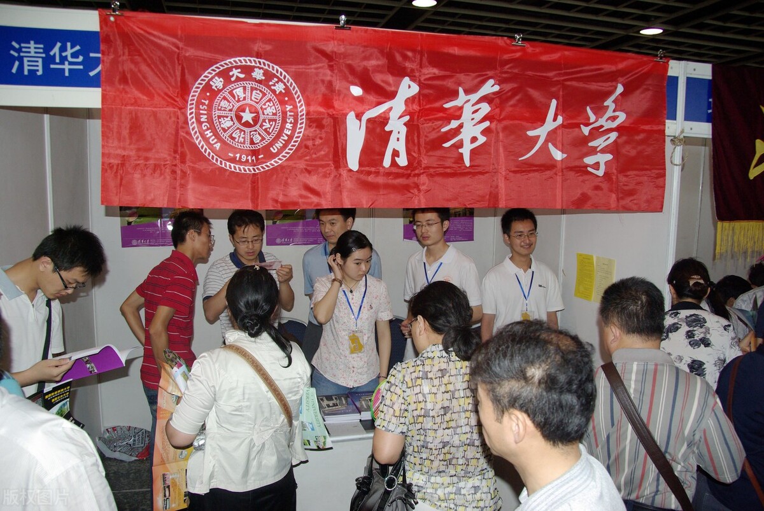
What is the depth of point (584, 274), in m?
3.433
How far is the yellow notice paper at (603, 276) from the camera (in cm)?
325.3
